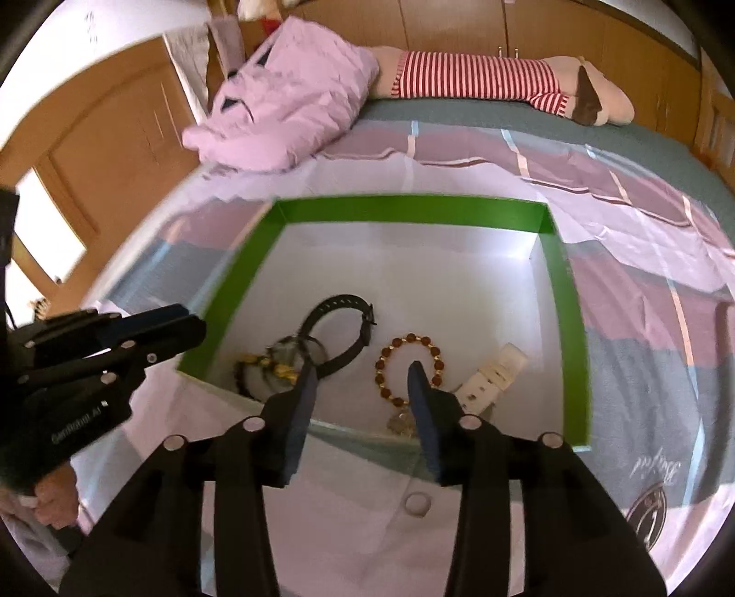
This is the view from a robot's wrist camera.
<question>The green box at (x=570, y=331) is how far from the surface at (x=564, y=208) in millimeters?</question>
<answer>approximately 243 mm</answer>
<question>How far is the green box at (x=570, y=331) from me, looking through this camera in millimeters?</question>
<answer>approximately 147 mm</answer>
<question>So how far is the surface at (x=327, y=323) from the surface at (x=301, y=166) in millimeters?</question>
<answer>approximately 366 mm</answer>
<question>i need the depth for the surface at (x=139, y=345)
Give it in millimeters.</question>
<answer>approximately 104 mm</answer>
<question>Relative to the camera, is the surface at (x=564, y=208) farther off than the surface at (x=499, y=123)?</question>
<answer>no</answer>
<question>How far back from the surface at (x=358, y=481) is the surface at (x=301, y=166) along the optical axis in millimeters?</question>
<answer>approximately 315 mm</answer>
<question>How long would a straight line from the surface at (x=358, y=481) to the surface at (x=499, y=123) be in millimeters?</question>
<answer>approximately 691 mm</answer>
